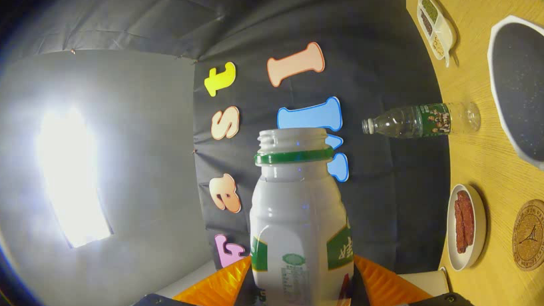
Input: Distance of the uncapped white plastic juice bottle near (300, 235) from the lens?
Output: 8.6 cm.
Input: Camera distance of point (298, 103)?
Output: 87.7 cm.
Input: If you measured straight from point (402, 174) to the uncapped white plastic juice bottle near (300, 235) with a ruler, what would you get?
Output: 69.4 cm.
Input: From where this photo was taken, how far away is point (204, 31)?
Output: 104.0 cm.
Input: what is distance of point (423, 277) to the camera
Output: 34.6 cm.
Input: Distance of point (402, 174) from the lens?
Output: 63.5 cm.
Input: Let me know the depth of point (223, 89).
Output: 112.9 cm.
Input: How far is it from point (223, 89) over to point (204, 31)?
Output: 44.7 cm.
